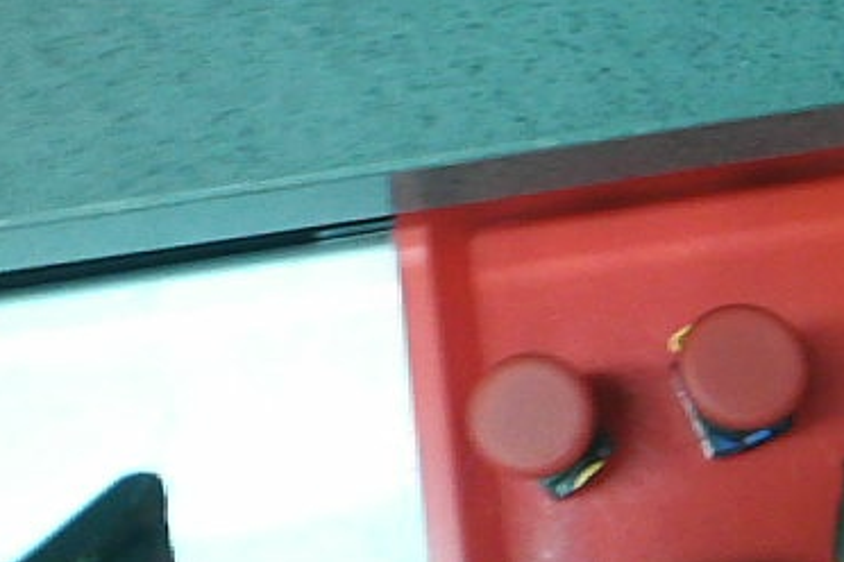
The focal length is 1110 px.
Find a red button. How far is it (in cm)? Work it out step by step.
Pixel: (534, 409)
Endpoints: (476, 386), (588, 442)
Span in the image = √((588 - 476)² + (442 - 386)²) = 125 px
Actual span ≈ 3.7 cm
Distance from the camera = focal length · actual span / span in the image = 1110 · 3.7 / 125 = 32.9 cm
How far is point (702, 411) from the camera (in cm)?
32.5
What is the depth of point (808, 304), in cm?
40.0
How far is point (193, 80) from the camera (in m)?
0.357
